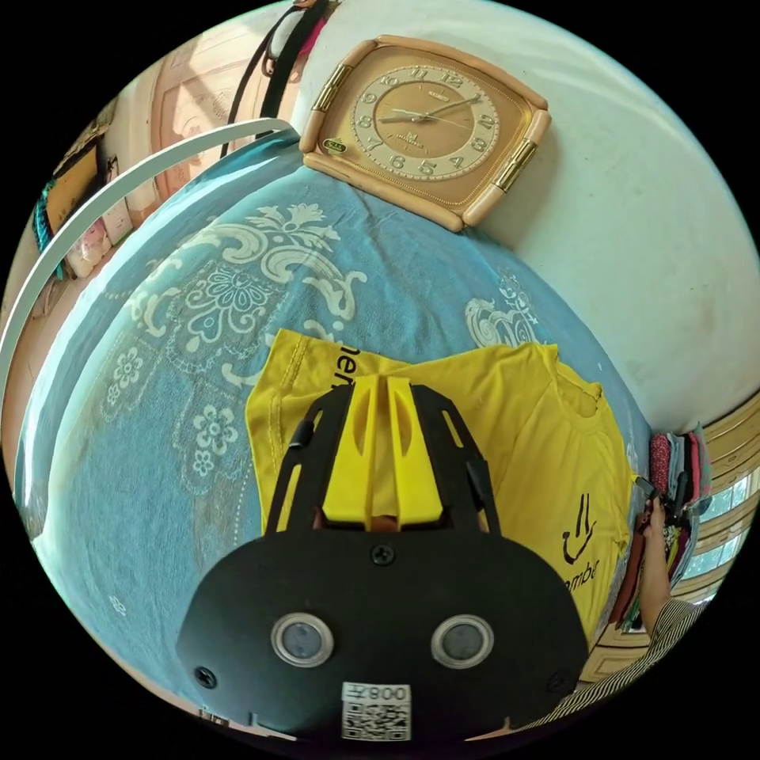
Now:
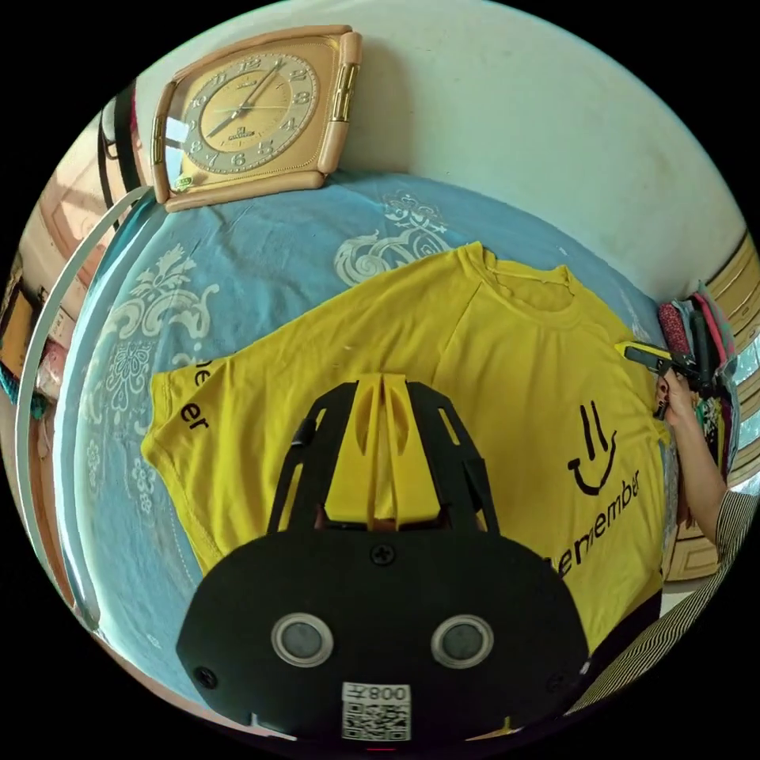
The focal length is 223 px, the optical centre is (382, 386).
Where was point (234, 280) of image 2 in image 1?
[385, 282]
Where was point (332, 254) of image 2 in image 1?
[464, 305]
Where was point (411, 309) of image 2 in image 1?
[511, 383]
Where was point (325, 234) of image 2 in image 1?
[459, 283]
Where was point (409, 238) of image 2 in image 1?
[513, 319]
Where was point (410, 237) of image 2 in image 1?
[513, 317]
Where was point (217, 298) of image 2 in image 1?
[364, 288]
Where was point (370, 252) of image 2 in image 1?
[489, 318]
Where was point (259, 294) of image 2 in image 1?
[406, 309]
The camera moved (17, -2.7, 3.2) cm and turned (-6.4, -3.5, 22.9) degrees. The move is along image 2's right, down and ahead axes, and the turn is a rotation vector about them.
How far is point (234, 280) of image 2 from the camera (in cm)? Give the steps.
In image 1: (385, 282)
Lens distortion: too large to triangulate
Depth by eye ≈ 26.7 cm
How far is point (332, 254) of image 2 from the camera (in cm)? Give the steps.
In image 1: (464, 305)
Lens distortion: too large to triangulate
Depth by eye ≈ 30.7 cm
